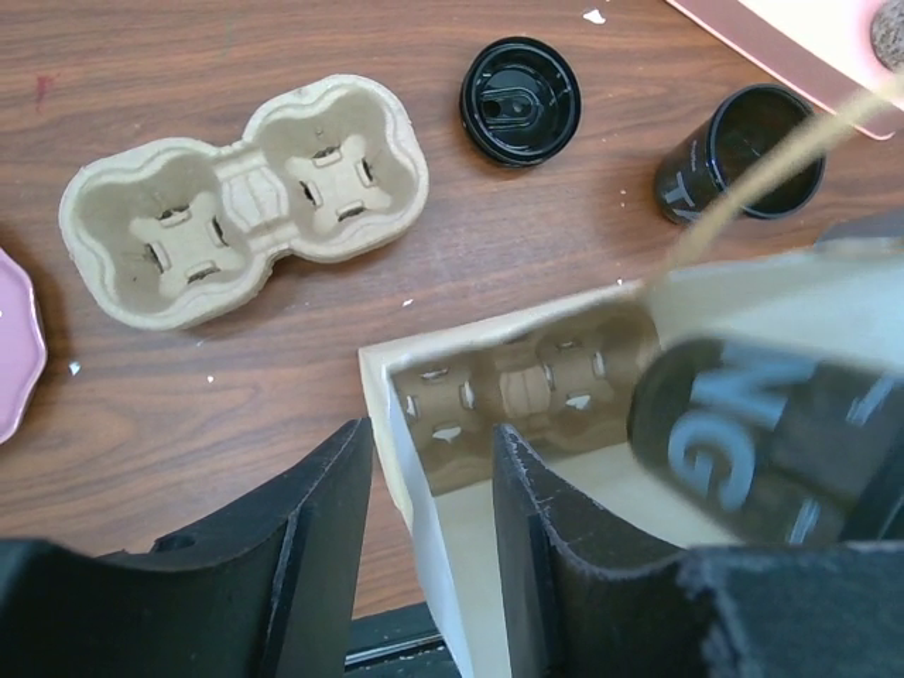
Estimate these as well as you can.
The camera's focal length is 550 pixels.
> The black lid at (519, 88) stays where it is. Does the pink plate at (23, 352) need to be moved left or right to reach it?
Right.
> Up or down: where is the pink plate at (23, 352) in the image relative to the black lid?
Down.
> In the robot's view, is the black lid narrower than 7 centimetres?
No.
